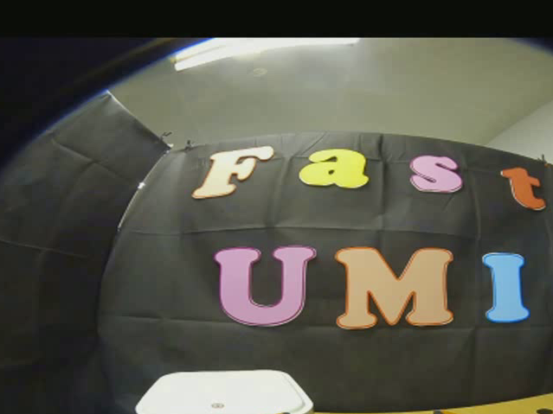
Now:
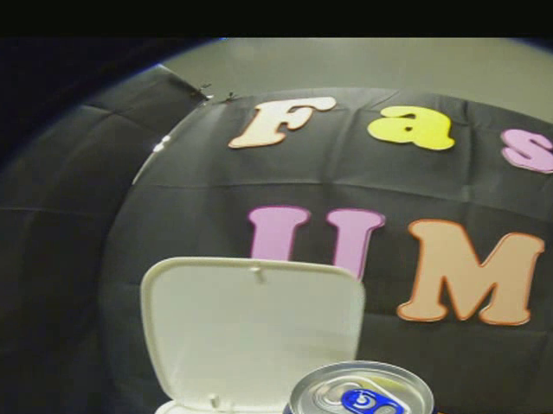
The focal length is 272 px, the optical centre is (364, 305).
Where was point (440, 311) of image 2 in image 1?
[372, 319]
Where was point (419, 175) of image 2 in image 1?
[341, 211]
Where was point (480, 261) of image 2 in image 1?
[397, 275]
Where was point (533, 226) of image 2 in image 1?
[440, 240]
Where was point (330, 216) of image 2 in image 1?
[275, 253]
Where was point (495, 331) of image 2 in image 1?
[425, 331]
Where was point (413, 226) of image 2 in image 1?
[338, 255]
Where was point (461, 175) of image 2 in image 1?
[376, 206]
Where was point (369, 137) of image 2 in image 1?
[300, 183]
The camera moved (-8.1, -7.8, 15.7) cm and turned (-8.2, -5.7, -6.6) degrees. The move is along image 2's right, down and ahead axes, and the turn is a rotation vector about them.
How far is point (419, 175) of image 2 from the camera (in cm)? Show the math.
Same point in image 1: (341, 211)
Lens distortion: too large to triangulate
Depth by eye ≈ 57.6 cm
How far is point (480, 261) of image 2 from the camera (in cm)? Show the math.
Same point in image 1: (397, 275)
Lens distortion: too large to triangulate
Depth by eye ≈ 60.0 cm
